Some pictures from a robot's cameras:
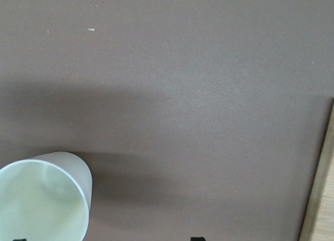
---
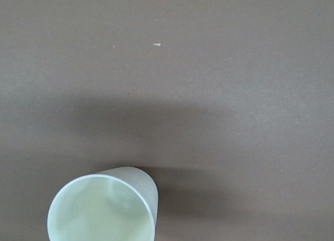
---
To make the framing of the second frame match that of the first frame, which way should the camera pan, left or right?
right
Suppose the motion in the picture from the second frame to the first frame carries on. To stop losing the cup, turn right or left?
left
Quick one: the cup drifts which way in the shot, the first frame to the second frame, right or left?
right
